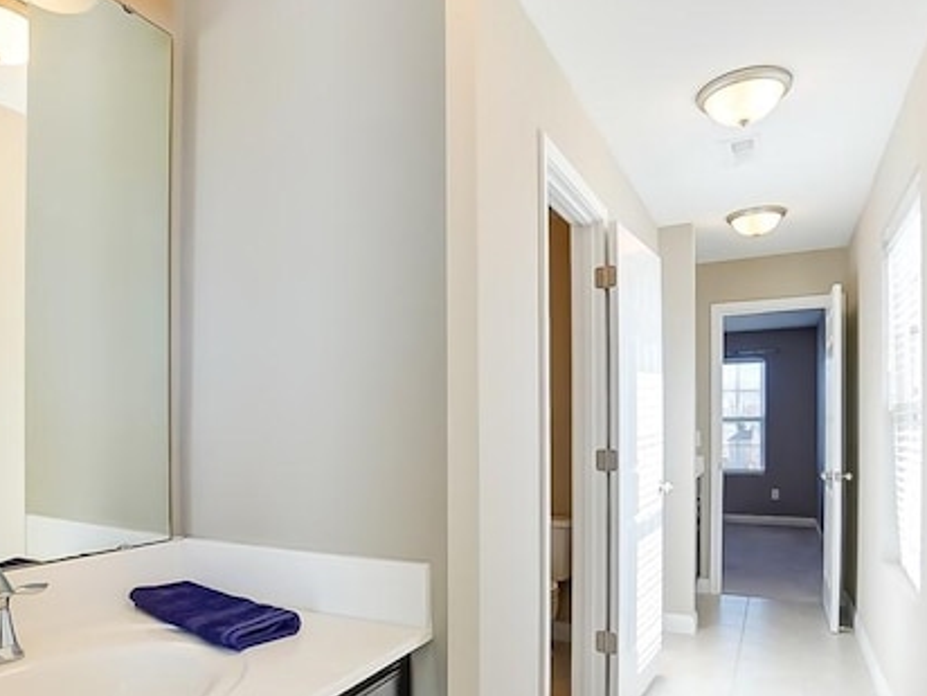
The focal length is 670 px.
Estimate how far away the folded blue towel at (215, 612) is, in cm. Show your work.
Opposite edges: (130, 591), (290, 636)
True span ≈ 31.6 cm
Span in pixels = √((290 − 130)² + (636 − 591)²) = 166 px
Depth = focal length × true span / span in pixels = 670 × 31.6 / 166 = 127.5 cm
